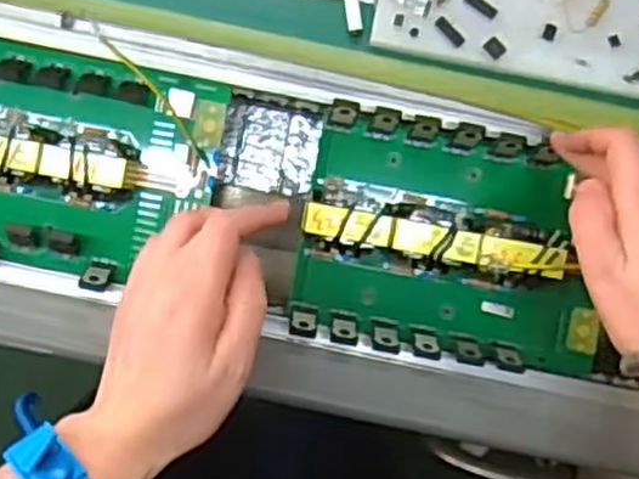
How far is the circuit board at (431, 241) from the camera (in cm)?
47.1
